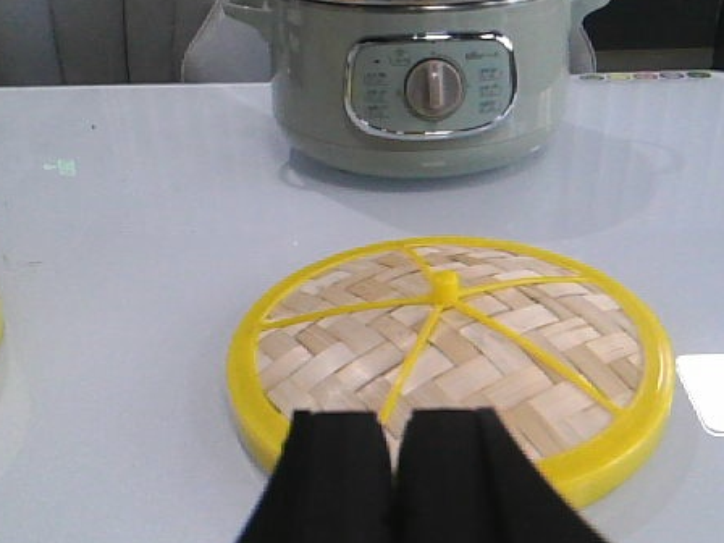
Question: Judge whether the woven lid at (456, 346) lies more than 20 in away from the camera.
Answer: No.

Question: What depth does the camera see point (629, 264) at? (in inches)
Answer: 19.7 in.

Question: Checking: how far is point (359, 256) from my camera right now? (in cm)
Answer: 47.6 cm.

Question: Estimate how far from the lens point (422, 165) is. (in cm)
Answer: 58.0 cm.

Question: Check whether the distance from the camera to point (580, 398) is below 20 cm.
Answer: No.

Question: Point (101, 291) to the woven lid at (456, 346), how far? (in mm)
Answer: 244 mm.

